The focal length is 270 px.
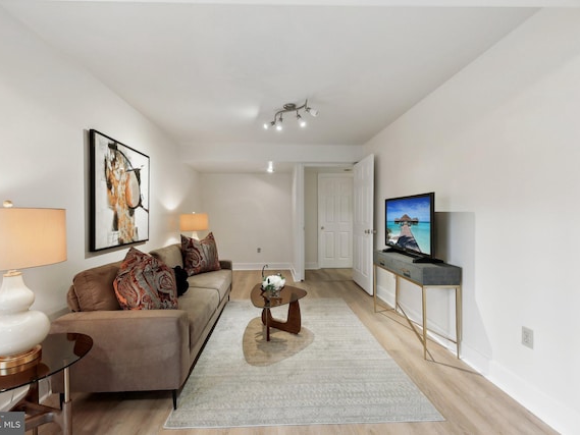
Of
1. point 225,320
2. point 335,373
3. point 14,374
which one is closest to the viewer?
point 14,374

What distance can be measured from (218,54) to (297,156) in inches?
105

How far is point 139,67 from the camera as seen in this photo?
2.10 metres

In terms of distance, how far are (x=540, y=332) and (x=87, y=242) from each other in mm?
3243

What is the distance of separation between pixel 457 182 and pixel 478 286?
87 centimetres

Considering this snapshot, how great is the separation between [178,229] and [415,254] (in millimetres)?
3387

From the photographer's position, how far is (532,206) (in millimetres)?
1720

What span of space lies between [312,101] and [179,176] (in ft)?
8.56

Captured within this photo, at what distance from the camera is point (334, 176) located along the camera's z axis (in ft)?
19.5

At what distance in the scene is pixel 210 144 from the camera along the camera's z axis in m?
4.39

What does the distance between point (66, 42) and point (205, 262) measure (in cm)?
249

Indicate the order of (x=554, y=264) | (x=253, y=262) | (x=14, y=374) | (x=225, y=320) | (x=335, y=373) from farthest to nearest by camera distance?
(x=253, y=262) → (x=225, y=320) → (x=335, y=373) → (x=554, y=264) → (x=14, y=374)

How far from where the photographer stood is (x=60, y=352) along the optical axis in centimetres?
125

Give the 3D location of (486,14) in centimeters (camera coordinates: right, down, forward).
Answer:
(117, -121, 164)

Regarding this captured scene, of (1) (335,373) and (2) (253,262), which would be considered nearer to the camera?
(1) (335,373)

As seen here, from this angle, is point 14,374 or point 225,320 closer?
point 14,374

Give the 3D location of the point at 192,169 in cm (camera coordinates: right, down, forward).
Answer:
(-186, -91, 498)

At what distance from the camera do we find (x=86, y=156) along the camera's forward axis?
2118mm

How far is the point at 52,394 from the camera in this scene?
1757mm

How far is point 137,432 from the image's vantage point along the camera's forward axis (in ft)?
4.87

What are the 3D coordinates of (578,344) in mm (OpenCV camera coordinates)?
(1540, 681, 1492)

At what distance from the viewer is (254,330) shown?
9.11ft

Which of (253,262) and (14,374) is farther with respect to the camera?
(253,262)
